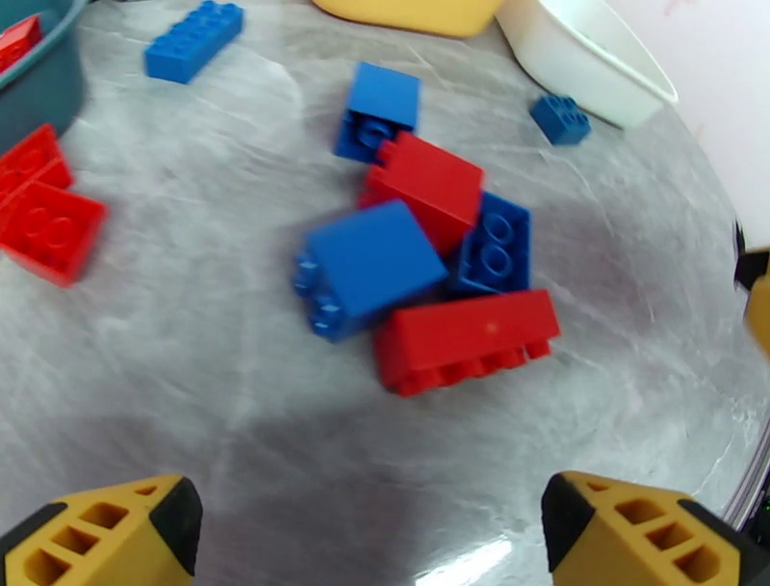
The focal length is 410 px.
Q1. Depth estimate for the long red lego seen at [428, 346], please. Answer in centimeters.
A1. 12.4

Q2. How wide does the long red lego seen at [428, 346] measure in centimeters?
A2. 2.6

Q3. I want to know how far the small blue brick seen at [383, 100] is from the camera. Answer in centimeters.
A3. 16.0

